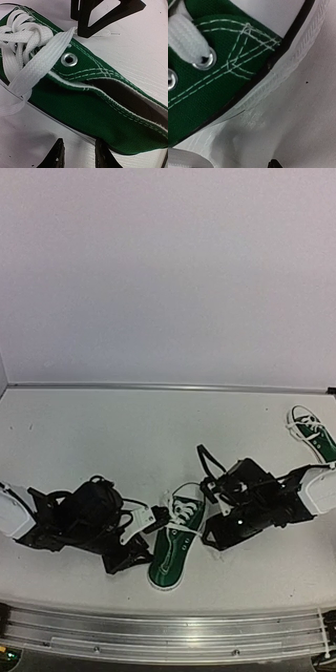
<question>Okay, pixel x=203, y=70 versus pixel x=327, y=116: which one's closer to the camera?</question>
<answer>Pixel x=203, y=70, by the look of it.</answer>
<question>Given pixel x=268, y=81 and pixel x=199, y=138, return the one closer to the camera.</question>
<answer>It's pixel x=268, y=81.</answer>
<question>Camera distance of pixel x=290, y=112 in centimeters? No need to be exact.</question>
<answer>Maybe 9 cm.</answer>
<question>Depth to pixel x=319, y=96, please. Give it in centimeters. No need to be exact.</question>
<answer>Approximately 9 cm.</answer>
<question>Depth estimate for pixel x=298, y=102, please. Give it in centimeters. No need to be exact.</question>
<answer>It's 9 cm away.</answer>
